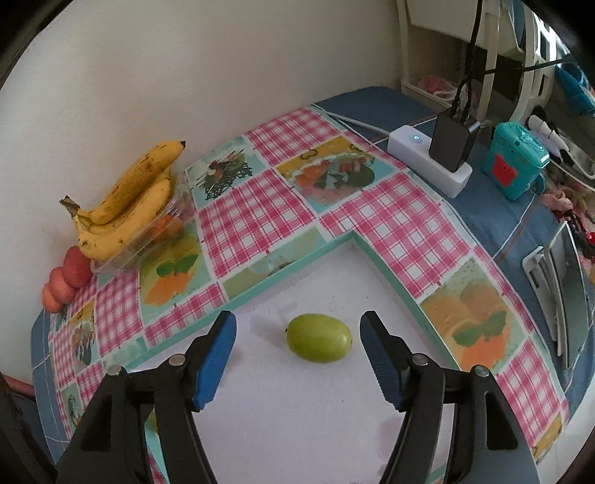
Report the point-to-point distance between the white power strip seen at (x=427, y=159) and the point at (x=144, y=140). I'd say 42.0 centimetres.
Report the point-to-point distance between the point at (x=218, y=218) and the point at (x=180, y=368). I'd say 23.6 centimetres.
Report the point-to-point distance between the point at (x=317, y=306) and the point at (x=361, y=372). I'd say 7.1 centimetres.
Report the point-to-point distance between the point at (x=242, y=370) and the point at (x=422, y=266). I'd say 19.8 centimetres.
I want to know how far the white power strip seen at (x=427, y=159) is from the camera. Roughly 22.4 centimetres from the viewpoint.
